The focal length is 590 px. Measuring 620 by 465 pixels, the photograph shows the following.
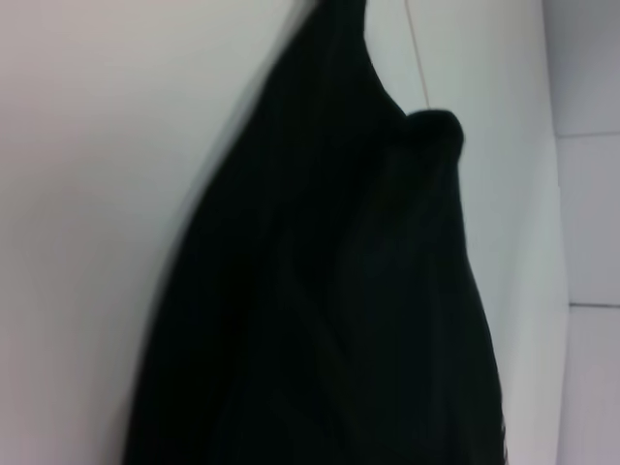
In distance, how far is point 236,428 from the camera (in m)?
0.160

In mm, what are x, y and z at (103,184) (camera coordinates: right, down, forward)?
(-42, -11, 126)

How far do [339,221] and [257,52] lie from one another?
0.211ft

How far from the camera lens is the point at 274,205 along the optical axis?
0.595ft

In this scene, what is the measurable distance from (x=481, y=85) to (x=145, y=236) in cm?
39.5

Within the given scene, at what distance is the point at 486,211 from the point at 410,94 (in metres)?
0.203

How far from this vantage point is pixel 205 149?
0.157 m

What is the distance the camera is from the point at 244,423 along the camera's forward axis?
6.40 inches

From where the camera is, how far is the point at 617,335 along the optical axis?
1078mm

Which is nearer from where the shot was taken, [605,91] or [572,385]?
[605,91]

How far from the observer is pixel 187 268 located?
0.148m

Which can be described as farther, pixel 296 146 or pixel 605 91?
pixel 605 91

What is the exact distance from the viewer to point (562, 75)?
2.825 feet

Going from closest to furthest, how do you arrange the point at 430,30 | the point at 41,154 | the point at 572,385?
the point at 41,154
the point at 430,30
the point at 572,385

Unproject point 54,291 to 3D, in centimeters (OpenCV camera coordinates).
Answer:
(-4.8, 1.1, 11.5)

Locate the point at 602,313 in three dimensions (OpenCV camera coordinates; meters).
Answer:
(0.561, 0.146, 1.120)

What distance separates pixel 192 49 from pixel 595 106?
866 mm

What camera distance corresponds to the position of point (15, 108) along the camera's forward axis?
0.354 ft

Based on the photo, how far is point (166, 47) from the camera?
5.65 inches

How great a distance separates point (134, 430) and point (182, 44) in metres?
0.094

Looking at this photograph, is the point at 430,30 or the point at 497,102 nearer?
the point at 430,30

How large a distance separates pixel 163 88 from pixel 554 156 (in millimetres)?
885

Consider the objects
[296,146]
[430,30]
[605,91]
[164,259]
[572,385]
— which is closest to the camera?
[164,259]
